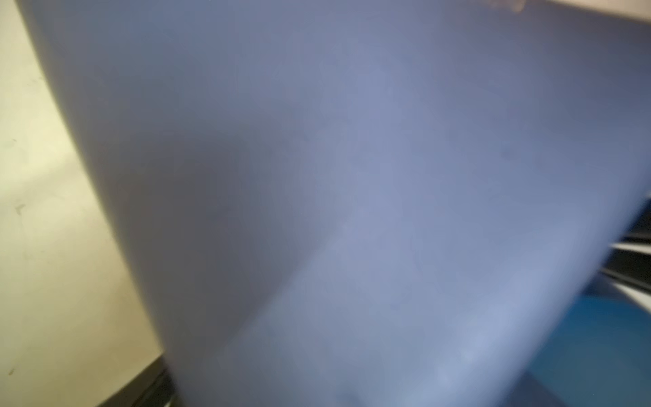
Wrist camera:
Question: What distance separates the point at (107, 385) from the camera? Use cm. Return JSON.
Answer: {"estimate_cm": 9.5}

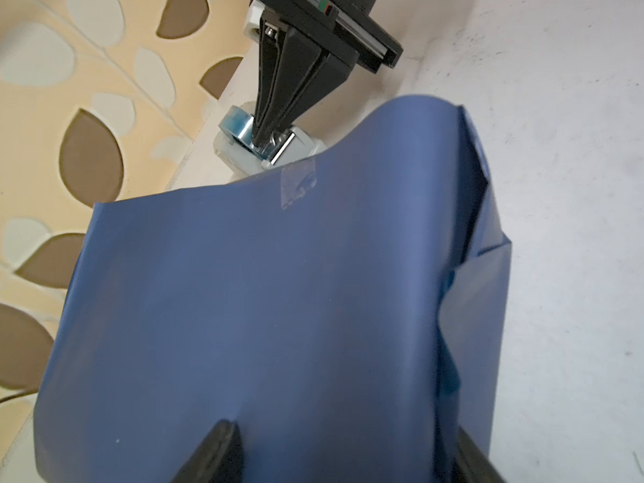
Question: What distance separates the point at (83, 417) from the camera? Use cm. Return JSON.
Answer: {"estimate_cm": 17.3}

